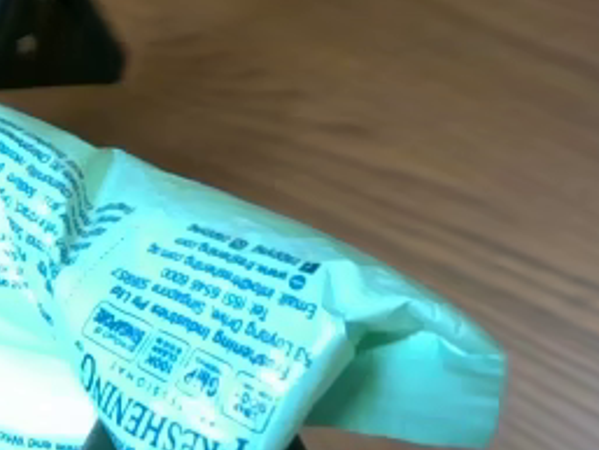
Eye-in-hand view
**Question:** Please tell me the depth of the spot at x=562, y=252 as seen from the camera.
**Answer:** Its depth is about 0.381 meters.

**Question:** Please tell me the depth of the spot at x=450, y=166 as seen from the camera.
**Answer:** Its depth is about 0.413 meters.

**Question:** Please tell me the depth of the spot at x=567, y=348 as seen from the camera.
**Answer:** Its depth is about 0.364 meters.

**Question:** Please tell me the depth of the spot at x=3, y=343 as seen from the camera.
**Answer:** Its depth is about 0.097 meters.

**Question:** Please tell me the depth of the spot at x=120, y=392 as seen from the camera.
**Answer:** Its depth is about 0.079 meters.

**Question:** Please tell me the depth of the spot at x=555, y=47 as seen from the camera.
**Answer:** Its depth is about 0.422 meters.

